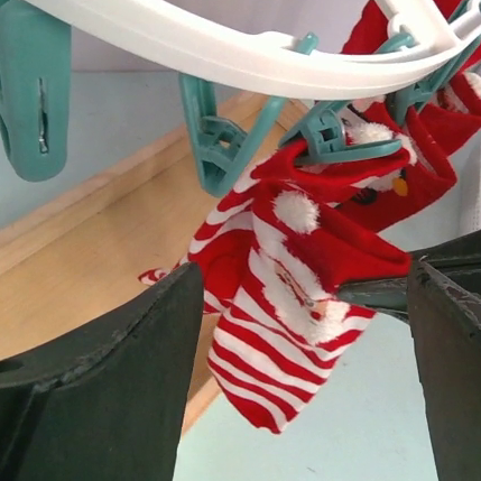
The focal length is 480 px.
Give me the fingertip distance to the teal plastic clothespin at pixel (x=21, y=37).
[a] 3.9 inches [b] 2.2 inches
[a] 3.9 inches
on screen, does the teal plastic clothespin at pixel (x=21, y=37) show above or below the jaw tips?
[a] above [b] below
[a] above
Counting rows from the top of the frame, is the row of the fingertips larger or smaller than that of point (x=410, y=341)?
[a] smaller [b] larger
[a] smaller
